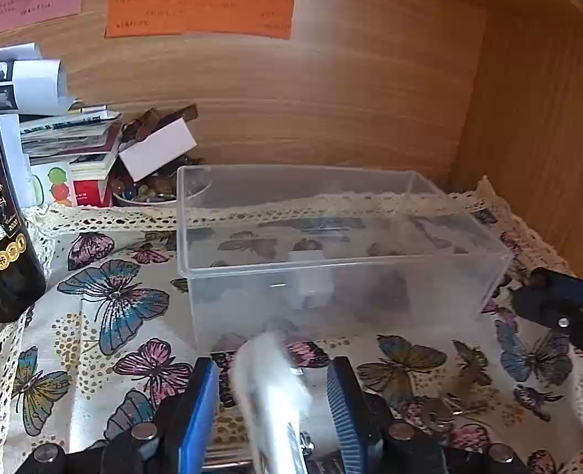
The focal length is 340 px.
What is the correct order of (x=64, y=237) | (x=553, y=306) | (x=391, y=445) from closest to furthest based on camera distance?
(x=391, y=445) < (x=553, y=306) < (x=64, y=237)

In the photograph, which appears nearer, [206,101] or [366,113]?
[206,101]

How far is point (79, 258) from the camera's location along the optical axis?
0.263m

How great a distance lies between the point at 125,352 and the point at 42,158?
6.87 inches

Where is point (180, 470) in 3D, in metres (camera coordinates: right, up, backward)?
(-0.025, -0.051, -0.060)

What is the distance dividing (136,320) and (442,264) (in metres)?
0.221

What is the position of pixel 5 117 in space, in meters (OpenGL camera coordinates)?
(-0.211, 0.101, -0.178)

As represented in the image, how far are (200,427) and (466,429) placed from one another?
7.56 inches

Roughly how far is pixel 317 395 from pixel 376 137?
381mm

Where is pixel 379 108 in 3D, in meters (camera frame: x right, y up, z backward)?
(0.124, 0.183, -0.444)

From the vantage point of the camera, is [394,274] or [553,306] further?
[394,274]

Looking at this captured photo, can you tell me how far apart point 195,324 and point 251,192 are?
0.575 feet

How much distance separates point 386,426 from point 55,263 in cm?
30.5

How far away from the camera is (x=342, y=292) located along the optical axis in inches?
8.35

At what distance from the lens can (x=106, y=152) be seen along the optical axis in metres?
0.253

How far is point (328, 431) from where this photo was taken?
0.175 meters

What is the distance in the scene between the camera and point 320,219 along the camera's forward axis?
387mm

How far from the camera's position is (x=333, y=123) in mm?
436

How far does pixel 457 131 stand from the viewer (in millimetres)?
503

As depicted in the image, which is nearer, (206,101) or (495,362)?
(495,362)

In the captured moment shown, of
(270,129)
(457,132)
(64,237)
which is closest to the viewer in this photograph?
(64,237)

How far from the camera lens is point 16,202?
7.86 inches

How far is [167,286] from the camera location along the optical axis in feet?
0.850
